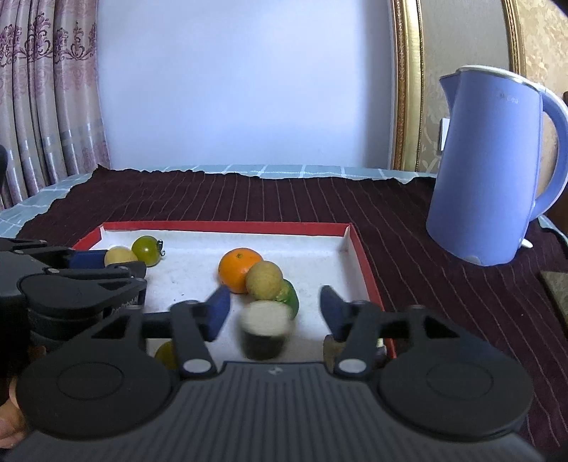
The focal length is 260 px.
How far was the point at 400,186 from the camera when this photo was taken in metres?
0.452

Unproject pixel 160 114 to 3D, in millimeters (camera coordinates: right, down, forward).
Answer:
(-445, -433, 903)

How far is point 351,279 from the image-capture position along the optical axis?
240 mm

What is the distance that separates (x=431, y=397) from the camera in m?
0.040

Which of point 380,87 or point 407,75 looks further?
point 380,87

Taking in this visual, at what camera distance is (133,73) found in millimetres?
849

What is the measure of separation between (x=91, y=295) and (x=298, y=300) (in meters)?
0.150

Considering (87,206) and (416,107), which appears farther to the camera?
(416,107)

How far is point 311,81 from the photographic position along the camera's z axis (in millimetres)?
715

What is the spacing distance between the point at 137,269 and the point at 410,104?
68.3 centimetres

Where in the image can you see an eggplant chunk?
(264, 332)

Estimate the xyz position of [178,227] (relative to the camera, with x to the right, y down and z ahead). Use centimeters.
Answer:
(-11.3, 0.3, 29.5)

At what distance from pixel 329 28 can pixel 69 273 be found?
84.1 centimetres

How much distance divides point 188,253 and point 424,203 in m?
0.376

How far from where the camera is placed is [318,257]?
0.914ft

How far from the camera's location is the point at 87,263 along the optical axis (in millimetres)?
173

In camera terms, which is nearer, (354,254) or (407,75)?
(354,254)

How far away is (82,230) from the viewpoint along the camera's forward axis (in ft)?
1.179
